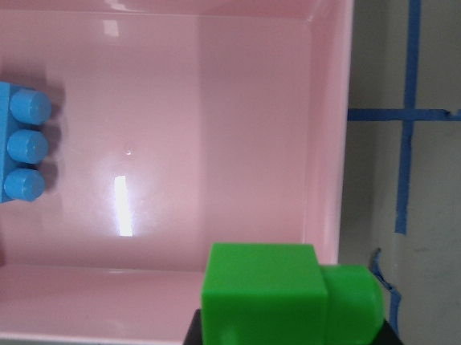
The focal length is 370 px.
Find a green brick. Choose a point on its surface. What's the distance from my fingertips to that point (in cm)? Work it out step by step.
Where the fingertips would meet: pixel (286, 326), depth ≈ 16.0 cm
Green brick: pixel (265, 296), depth ≈ 11.2 cm
Forward = object depth - fingertip depth = 11.2 - 16.0 = -4.8 cm
Right of the fingertips ≈ -1.0 cm
Down from the fingertips ≈ -2.6 cm
Total distance = sqrt(forward^2 + right^2 + down^2) = sqrt((-4.8)^2 + (-1.0)^2 + (-2.6)^2) = 5.5 cm
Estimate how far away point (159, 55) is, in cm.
31.0
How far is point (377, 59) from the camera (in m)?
0.312
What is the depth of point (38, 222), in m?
0.331
